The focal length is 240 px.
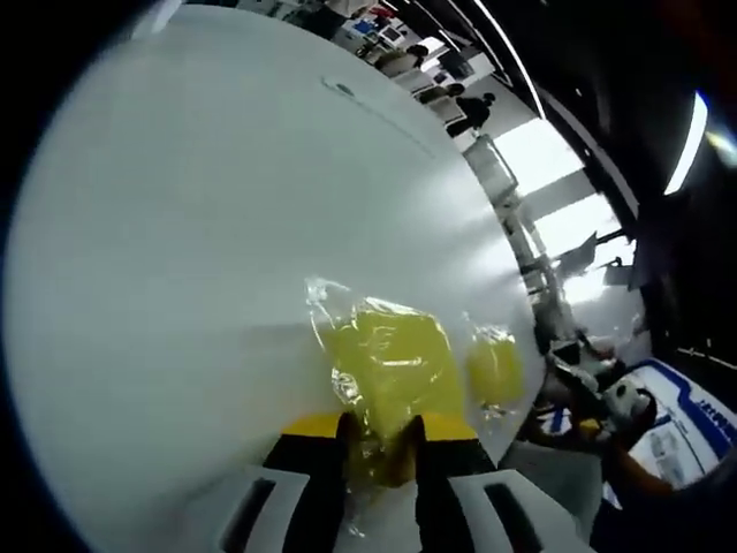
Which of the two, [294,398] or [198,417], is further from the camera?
[294,398]

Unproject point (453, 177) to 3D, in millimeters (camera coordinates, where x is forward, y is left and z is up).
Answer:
(462, -155, 253)

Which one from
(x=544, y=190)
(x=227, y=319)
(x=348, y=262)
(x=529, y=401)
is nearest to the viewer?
(x=227, y=319)

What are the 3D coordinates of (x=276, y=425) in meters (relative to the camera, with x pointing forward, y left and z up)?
(0.098, 0.050, -0.062)

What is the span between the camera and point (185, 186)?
93 millimetres

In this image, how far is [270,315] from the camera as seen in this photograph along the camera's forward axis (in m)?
0.12

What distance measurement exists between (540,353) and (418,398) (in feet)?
2.24

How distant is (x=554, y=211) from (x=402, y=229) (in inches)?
155.03

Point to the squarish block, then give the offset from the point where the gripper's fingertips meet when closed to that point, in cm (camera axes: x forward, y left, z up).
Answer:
[388,358], offset (-1.4, -0.6, 2.2)

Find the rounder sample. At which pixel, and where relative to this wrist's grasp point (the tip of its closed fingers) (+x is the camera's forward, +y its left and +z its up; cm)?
(494, 365), offset (9.9, -11.9, -2.0)

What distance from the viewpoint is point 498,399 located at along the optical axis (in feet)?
0.74

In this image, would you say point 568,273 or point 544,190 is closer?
point 568,273

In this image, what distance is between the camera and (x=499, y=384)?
0.727 ft

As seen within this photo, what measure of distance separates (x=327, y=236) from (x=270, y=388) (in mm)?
104

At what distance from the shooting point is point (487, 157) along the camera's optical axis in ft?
3.54

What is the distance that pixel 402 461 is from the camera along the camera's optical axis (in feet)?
0.31

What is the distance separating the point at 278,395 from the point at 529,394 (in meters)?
0.50

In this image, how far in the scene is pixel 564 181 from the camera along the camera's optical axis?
8.840ft

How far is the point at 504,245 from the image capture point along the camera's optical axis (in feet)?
2.08
